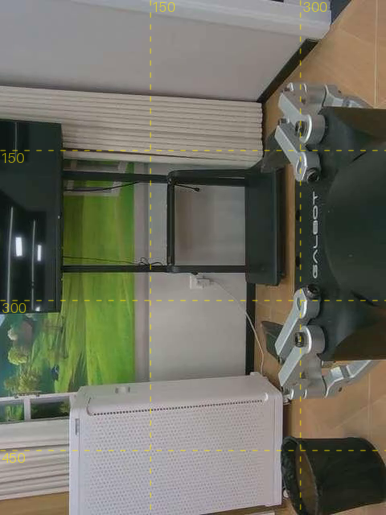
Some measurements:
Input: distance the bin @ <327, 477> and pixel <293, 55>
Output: About 1.72m, straight-line.
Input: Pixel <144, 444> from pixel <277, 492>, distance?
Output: The distance is about 0.73m.
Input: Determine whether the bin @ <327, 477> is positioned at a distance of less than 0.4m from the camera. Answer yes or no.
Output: no
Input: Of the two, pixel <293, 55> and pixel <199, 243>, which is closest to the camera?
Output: Closer: pixel <293, 55>
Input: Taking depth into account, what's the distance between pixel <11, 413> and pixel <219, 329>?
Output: Estimated: 1.30m.
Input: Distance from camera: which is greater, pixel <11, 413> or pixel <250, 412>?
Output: Pixel <11, 413> is deeper.
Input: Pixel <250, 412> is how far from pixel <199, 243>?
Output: Around 0.99m, point to point.
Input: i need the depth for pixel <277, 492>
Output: That's 1.56m.
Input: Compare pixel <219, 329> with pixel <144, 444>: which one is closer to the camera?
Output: It's pixel <144, 444>.
